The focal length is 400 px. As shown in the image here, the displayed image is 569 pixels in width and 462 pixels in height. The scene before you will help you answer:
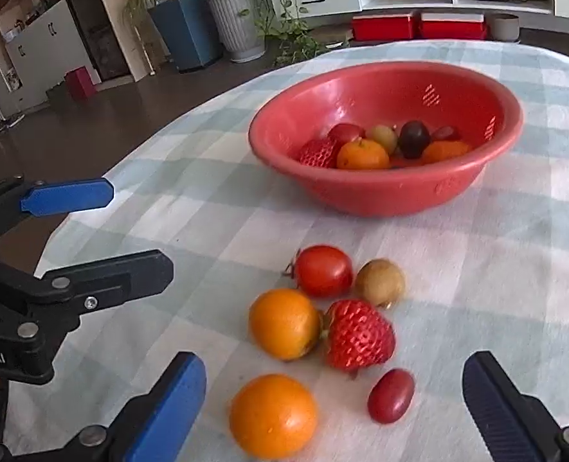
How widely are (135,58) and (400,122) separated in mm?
3107

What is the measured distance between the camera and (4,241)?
1.711 meters

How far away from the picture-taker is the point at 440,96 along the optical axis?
30.9 cm

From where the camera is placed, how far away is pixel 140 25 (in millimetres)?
2634

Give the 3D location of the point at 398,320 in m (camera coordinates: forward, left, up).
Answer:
(0.199, -0.060, -0.048)

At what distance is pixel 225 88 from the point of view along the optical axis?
2.058m

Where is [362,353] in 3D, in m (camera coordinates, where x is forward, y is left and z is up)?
(0.170, -0.035, -0.055)

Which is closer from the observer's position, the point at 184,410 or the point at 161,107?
the point at 184,410

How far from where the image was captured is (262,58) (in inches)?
88.82

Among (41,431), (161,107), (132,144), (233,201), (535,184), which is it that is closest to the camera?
(41,431)

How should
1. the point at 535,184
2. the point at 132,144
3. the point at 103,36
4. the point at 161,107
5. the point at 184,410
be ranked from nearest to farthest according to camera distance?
the point at 184,410
the point at 535,184
the point at 132,144
the point at 161,107
the point at 103,36

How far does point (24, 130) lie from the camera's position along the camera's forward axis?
343.6 cm

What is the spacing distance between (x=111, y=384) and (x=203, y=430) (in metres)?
0.076

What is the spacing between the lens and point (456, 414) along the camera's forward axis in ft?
0.499

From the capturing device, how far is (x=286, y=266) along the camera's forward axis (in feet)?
0.830

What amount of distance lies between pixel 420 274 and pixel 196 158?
26.4 centimetres

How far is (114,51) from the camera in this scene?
2.843 metres

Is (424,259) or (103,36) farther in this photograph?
(103,36)

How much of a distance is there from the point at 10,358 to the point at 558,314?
0.240 metres

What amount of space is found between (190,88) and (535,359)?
2.409m

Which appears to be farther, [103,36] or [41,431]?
[103,36]

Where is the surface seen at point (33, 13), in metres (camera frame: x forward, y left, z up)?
(3.058, 2.703, 2.282)

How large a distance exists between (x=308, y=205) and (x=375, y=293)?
0.113 meters
